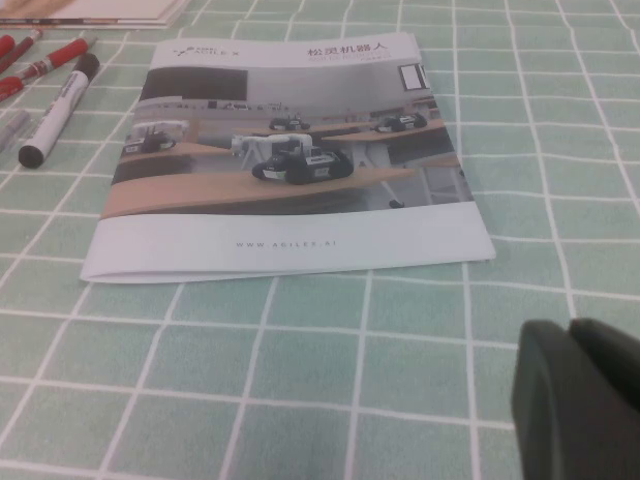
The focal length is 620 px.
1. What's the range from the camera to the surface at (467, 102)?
approx. 0.444 meters
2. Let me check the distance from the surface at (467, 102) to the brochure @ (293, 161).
approx. 0.141 meters
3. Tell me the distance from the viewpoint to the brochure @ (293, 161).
approx. 0.391 meters
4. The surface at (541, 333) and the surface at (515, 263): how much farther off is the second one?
approx. 0.211 meters
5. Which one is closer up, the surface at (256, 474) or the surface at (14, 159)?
the surface at (256, 474)
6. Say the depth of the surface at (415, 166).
approx. 0.382 meters
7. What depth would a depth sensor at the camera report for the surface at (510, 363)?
approx. 0.269 meters
